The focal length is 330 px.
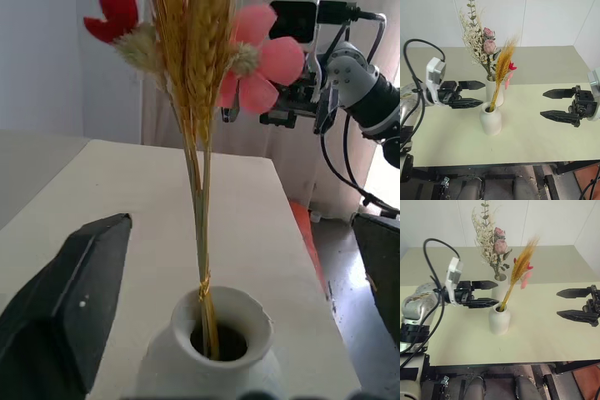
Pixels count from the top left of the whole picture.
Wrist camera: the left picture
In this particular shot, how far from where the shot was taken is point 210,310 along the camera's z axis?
0.545ft

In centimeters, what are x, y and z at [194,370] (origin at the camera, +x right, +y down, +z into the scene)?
(-0.2, 7.6, 14.3)

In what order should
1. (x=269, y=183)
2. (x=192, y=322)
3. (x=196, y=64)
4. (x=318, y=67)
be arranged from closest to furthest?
1. (x=196, y=64)
2. (x=192, y=322)
3. (x=318, y=67)
4. (x=269, y=183)

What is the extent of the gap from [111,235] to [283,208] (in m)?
0.471

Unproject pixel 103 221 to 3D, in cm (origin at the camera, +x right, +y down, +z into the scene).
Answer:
(-2.6, 0.6, 9.0)

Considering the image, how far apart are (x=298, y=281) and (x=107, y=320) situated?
1.079 feet

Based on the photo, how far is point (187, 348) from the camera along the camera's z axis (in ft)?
0.467

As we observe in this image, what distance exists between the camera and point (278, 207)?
53.3 cm

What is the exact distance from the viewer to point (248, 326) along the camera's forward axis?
0.533ft

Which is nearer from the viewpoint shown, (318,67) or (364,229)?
(364,229)

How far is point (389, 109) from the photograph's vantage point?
36.5 centimetres

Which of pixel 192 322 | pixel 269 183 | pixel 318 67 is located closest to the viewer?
pixel 192 322

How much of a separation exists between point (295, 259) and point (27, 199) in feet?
1.283

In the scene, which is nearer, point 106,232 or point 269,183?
point 106,232

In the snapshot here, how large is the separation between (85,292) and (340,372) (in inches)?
11.04

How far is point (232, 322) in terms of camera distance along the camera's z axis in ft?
0.551

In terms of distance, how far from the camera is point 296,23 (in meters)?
0.276

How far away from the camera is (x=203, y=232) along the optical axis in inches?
6.09

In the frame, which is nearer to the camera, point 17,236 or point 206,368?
point 206,368

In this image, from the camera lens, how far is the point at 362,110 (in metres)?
0.374

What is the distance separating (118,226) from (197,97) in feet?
0.211

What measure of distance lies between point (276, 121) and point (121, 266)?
29.4 cm

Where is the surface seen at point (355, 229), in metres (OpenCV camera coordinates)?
(0.049, 0.009, 0.101)
